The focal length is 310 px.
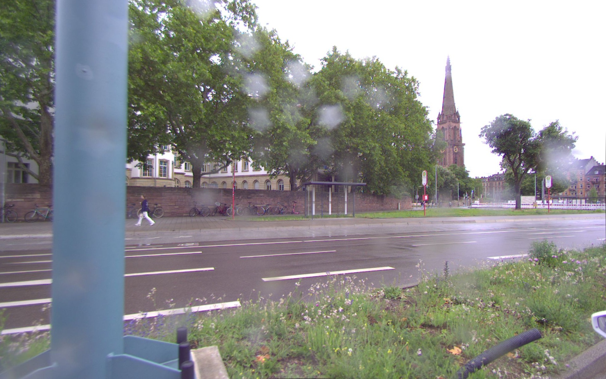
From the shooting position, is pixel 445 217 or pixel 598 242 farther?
pixel 445 217

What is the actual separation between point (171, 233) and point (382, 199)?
36827 millimetres

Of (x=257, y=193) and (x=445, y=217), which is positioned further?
(x=257, y=193)

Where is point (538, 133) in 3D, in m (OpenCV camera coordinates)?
(26.05, -6.22, 34.72)

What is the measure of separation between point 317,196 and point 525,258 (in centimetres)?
2811

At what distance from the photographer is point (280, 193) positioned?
30.3 meters

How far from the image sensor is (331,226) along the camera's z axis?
58.5 ft

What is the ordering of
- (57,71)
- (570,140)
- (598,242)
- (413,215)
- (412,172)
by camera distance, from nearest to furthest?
(57,71)
(598,242)
(413,215)
(570,140)
(412,172)

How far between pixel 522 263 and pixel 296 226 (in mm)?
12805

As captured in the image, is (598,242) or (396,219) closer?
(598,242)

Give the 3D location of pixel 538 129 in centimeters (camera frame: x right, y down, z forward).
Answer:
(2580, -668, 3438)

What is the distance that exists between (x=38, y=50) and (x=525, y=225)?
23.0 meters

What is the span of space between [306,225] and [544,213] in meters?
21.2

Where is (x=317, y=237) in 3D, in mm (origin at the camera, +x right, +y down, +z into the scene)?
(497, 1834, 12990)

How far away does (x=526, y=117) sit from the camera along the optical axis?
34.8m

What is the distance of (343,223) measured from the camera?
18924 mm

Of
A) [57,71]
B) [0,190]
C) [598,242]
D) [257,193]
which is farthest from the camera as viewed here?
[257,193]

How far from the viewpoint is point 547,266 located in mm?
5271

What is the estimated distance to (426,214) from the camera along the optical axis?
24.9 meters

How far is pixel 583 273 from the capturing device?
5.69m

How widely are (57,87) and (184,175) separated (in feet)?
213

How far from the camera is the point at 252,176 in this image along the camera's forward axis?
2390 inches

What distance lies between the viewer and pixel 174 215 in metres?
22.8
